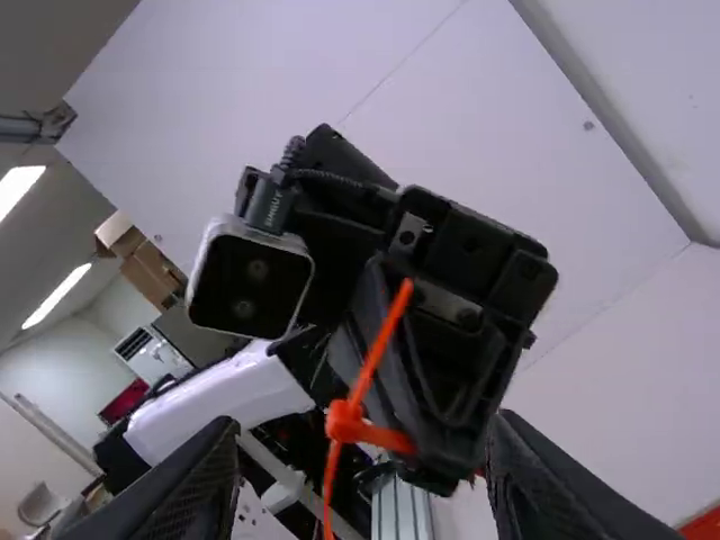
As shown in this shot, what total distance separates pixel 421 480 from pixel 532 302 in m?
0.087

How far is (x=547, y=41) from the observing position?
0.752 metres

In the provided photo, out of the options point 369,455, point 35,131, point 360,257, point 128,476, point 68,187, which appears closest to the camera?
point 360,257

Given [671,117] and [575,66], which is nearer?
[671,117]

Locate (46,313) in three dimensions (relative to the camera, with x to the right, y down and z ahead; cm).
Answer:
(-320.7, 38.8, 444.8)

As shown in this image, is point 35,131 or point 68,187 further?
point 68,187

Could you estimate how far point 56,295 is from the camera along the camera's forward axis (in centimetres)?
439.7

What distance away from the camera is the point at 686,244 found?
0.825 m

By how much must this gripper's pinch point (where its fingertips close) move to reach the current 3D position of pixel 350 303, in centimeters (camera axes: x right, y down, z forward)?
(-0.5, -2.4, 8.4)

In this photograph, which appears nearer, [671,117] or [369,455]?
[671,117]

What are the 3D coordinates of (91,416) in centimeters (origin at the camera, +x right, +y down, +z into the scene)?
(-283.7, 148.9, 459.4)

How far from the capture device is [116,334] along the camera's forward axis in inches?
203.63

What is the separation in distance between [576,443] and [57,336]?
565.8 centimetres

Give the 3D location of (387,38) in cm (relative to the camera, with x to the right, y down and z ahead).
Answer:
(4.5, -40.5, 75.0)

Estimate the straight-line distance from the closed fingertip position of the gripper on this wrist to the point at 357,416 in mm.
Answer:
17

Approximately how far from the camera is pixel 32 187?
2.950 m

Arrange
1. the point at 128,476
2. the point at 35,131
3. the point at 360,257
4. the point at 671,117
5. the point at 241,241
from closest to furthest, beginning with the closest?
the point at 241,241, the point at 360,257, the point at 128,476, the point at 671,117, the point at 35,131

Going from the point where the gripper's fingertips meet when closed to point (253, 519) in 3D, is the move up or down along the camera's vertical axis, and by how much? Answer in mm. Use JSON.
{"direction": "down", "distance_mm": 200}

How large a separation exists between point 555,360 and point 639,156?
15.94 inches

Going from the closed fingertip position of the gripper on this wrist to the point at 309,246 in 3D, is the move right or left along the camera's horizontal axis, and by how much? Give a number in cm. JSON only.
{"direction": "left", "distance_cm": 2.3}

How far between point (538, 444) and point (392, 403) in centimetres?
5.6

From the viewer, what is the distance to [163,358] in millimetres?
5515

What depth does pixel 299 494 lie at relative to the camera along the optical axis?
119.0 centimetres

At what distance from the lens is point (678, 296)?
29.26 inches

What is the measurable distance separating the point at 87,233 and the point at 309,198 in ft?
14.939

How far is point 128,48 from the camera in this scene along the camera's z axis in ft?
2.521

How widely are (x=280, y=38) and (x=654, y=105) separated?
2.000 ft
